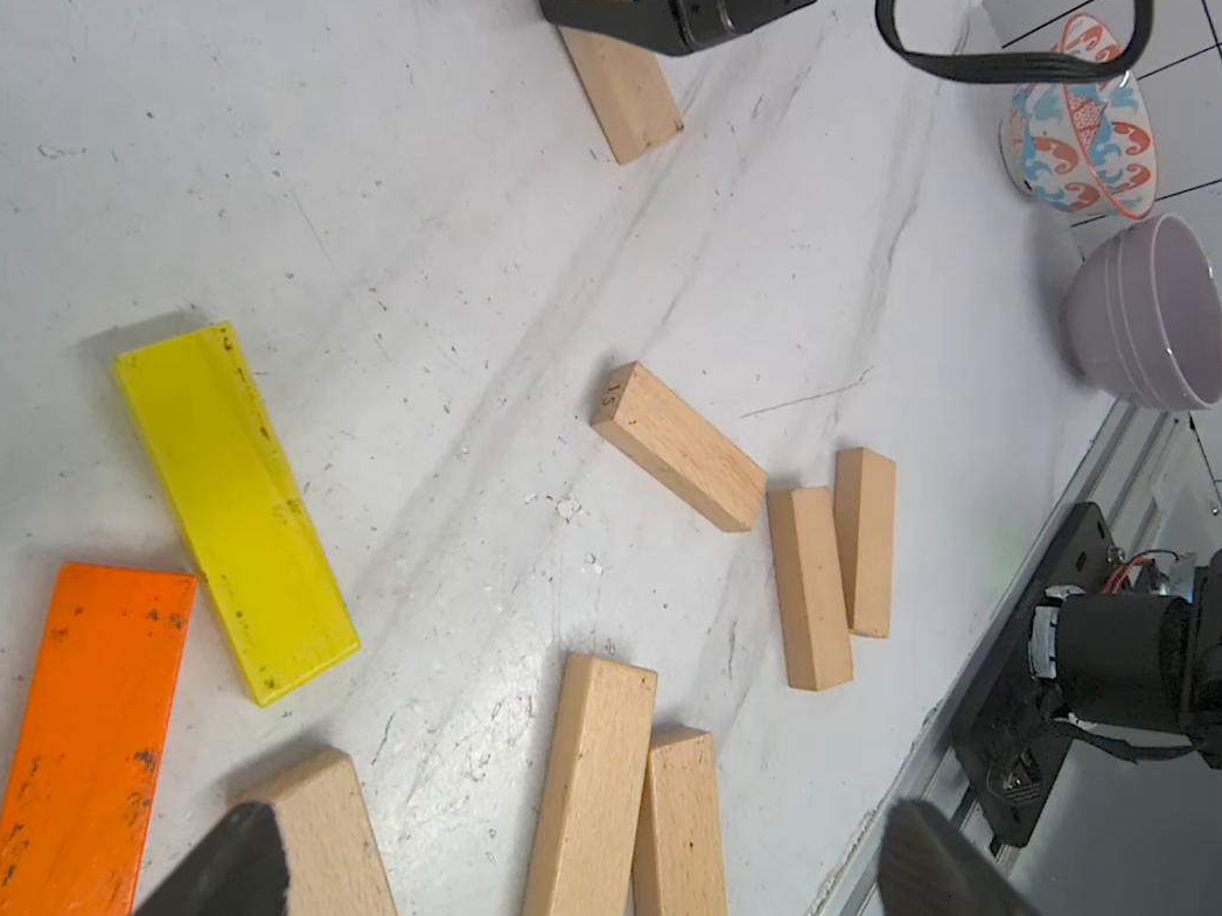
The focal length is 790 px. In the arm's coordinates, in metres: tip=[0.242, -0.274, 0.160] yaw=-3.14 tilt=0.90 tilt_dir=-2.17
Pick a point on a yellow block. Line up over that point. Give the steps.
Yellow block: at (188, 379)
Where the gripper would land: (266, 712)
Error right in the picture ≈ -0.026 m
Error up in the picture ≈ 0.076 m
Picture right, in the arm's axes = (cos(yaw), sin(yaw)) = (cos(-3.14), sin(-3.14)) = (-1.000, -0.002)
Picture up, in the arm's axes = (-sin(yaw), cos(yaw)) = (0.002, -1.000)
Move = error right * picture right + error up * picture up = -0.026 * (-1.000, -0.002) + 0.076 * (0.002, -1.000) = (0.026, -0.076) m
Target = tip + move = (0.242, -0.274) + (0.026, -0.076) = (0.268, -0.350) m
Length of the move = sqrt(0.026^2 + (-0.076)^2) = 0.080 m
Already lined up (within 0.02 m)? 0.080 >= 0.02, so no
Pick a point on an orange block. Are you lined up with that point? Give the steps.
Orange block: at (102, 691)
Where the gripper would land: (266, 712)
Error right in the picture ≈ -0.037 m
Error up in the picture ≈ 0.007 m
Picture right, in the arm's axes = (cos(yaw), sin(yaw)) = (cos(-3.14), sin(-3.14)) = (-1.000, -0.002)
Picture up, in the arm's axes = (-sin(yaw), cos(yaw)) = (0.002, -1.000)
Move = error right * picture right + error up * picture up = -0.037 * (-1.000, -0.002) + 0.007 * (0.002, -1.000) = (0.037, -0.007) m
Target = tip + move = (0.242, -0.274) + (0.037, -0.007) = (0.279, -0.281) m
Length of the move = sqrt(0.037^2 + (-0.007)^2) = 0.038 m
Lined up (within 0.02 m)? 0.038 >= 0.02, so no
